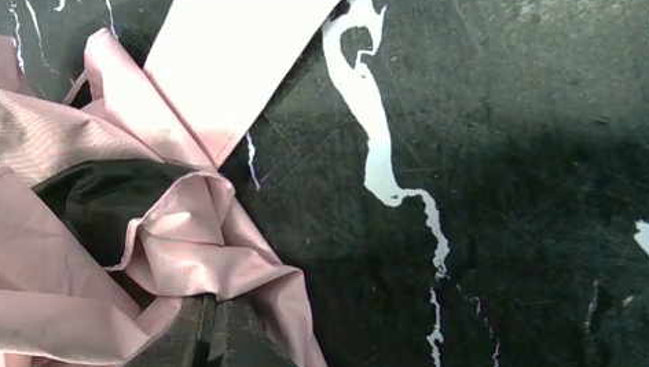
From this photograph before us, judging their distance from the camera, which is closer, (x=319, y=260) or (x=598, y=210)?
(x=598, y=210)

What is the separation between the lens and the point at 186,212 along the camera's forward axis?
0.13 meters

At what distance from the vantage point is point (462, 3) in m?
0.10

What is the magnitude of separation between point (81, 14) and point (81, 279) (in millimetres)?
69

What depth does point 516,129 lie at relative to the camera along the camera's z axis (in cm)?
10.4

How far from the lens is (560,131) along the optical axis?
3.99 inches

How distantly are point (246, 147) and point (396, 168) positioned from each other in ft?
0.12

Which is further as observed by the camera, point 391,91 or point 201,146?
point 201,146

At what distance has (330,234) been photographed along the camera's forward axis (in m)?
0.13

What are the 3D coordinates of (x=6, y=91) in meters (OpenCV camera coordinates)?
(-0.072, -0.021, 0.129)

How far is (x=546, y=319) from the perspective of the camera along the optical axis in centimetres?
11.1

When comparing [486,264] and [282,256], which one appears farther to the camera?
[282,256]

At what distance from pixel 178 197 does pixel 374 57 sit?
0.05 meters

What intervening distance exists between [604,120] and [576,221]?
0.056 feet

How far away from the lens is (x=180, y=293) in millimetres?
132

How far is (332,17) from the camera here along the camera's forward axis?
0.378ft

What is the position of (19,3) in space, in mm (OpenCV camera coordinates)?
(-85, -51, 161)

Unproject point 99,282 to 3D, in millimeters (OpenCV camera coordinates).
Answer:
(-52, 23, 132)

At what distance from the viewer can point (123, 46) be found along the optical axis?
5.71 inches

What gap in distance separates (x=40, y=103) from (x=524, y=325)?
4.44 inches
